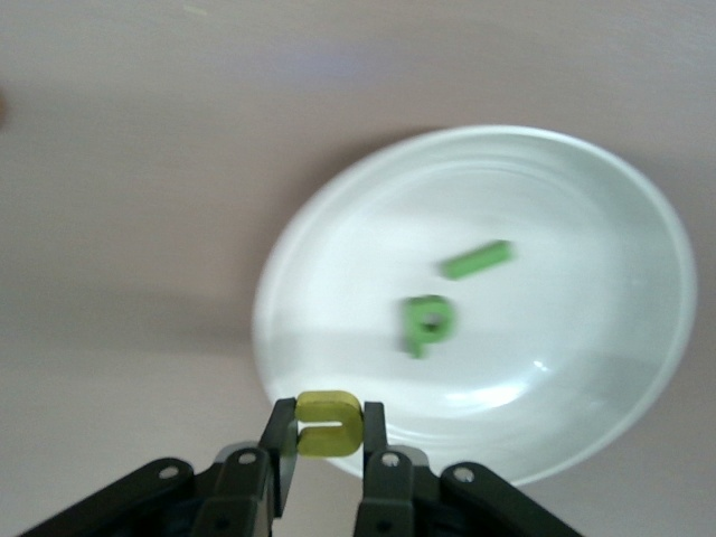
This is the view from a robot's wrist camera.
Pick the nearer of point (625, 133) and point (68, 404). point (625, 133)
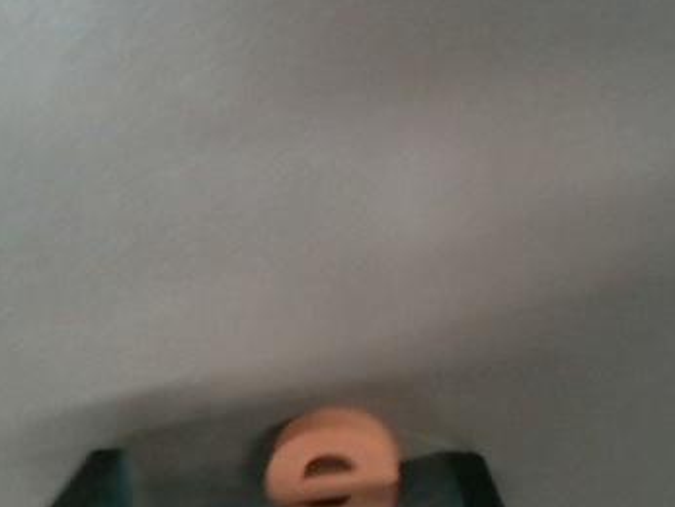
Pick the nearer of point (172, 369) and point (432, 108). point (432, 108)
